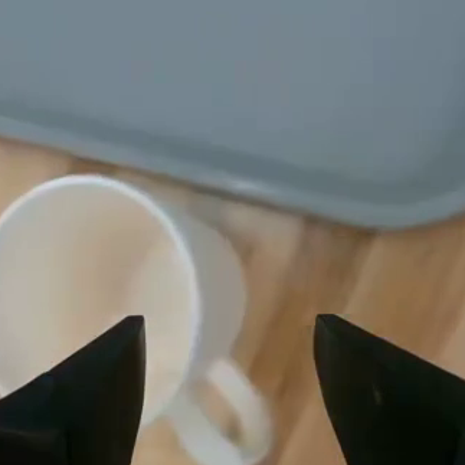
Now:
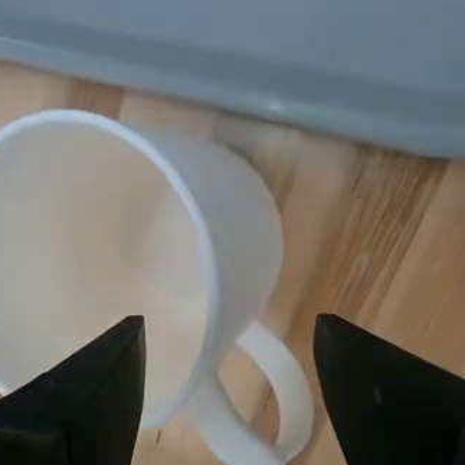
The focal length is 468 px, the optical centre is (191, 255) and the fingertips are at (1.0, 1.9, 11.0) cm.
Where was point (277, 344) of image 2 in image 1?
[240, 383]
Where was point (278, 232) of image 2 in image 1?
[242, 287]
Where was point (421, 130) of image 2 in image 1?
[357, 204]
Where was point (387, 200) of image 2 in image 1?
[328, 264]
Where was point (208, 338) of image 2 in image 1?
[191, 363]
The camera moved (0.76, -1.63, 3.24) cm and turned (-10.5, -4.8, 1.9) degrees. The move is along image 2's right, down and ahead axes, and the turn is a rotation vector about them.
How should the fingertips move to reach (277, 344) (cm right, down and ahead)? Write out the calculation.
In image 1: (240, 383)
Lens distortion: small
With the camera's turn undone = (240, 383) rotated by (10.5, 4.8, -1.9) degrees = (281, 293)
Disparity in y = 293 - 344 = -51 px
Pixels from centre = 293 - 255 = 38 px
Depth = (focal length * move down - pixels from centre * move ahead) / disparity = (468 * (-1.63) - 38 * 3.24) / (-51) = (-762.84 - 123.12) / (-51) = -885.96 / (-51) = 17.4 cm
Right of the camera = (x - centre x) * depth / focal length = (277 - 191) * 17.4 / 468 = 3.2 cm
Down from the camera = (y - centre y) * depth / focal length = (344 - 255) * 17.4 / 468 = 3.3 cm
From the fingertips = (right, down, depth) - fingertips = (3.2, 3.3, 17.4) - (1.0, 1.9, 11.0) = (2.2, 1.4, 6.4) cm
Between the fingers? no
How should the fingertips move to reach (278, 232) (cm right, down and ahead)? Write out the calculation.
In image 1: (242, 287)
Lens distortion: small
With the camera's turn undone = (242, 287) rotated by (10.5, 4.8, -1.9) degrees = (282, 198)
Disparity in y = 198 - 232 = -34 px
Pixels from centre = 198 - 255 = -57 px
Depth = (focal length * move down - pixels from centre * move ahead) / disparity = (468 * (-1.63) - (-57) * 3.24) / (-34) = (-762.84 - (-184.68)) / (-34) = -578.16 / (-34) = 17.0 cm
Right of the camera = (x - centre x) * depth / focal length = (278 - 191) * 17.0 / 468 = 3.2 cm
Down from the camera = (y - centre y) * depth / focal length = (232 - 255) * 17.0 / 468 = -0.8 cm
From the fingertips = (right, down, depth) - fingertips = (3.2, -0.8, 17.0) - (1.0, 1.9, 11.0) = (2.2, -2.7, 6.0) cm
Between the fingers? no
